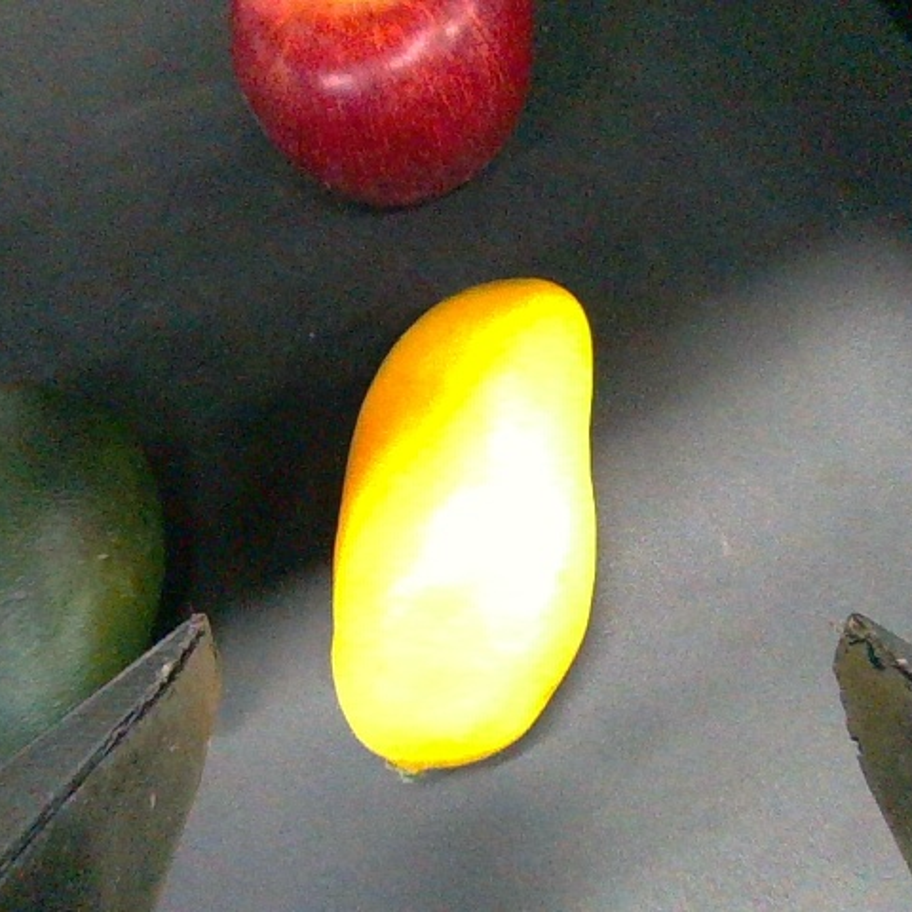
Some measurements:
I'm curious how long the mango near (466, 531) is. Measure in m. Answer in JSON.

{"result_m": 0.107}

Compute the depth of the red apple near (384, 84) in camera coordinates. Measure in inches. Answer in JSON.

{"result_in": 6.8}

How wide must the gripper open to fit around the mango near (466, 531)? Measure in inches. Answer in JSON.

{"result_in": 2.2}

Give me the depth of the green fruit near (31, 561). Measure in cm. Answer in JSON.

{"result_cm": 16.5}

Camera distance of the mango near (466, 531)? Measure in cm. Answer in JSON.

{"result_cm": 15.6}

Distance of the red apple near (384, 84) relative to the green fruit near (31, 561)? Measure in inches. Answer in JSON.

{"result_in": 5.3}

